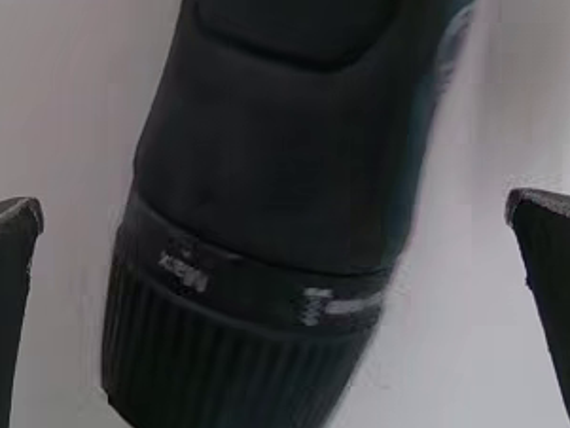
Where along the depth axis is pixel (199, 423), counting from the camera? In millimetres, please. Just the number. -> 109
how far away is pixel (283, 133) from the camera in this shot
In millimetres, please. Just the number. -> 96
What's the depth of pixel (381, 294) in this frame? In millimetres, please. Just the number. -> 109
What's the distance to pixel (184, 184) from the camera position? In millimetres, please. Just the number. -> 102
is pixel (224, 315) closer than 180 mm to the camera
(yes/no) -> Yes
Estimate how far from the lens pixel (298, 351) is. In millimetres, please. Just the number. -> 104
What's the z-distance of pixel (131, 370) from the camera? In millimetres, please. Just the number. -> 110
